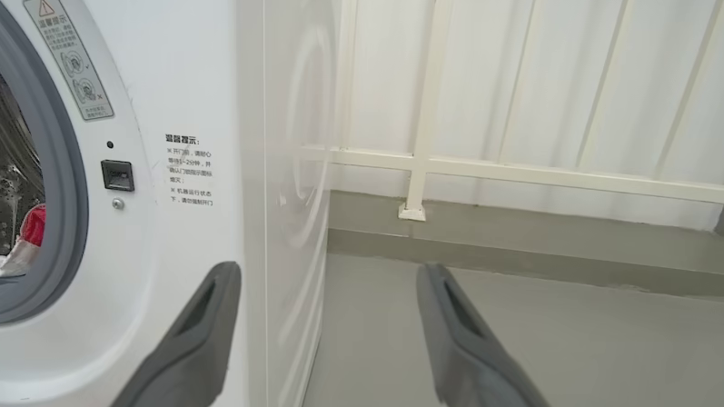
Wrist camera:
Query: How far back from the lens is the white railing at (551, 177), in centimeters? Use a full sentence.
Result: The camera sees the white railing at (551, 177) at a depth of 126.4 centimeters.
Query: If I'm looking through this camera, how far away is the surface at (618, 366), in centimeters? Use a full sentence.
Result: The surface at (618, 366) sits 90.8 centimeters from the camera.
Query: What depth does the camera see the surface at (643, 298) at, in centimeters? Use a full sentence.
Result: The camera is separated from the surface at (643, 298) by 116.7 centimeters.
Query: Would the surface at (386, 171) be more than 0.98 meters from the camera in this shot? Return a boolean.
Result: true
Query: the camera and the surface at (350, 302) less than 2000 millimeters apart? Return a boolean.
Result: true
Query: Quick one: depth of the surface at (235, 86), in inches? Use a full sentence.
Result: The surface at (235, 86) appears at a camera distance of 10.5 inches.
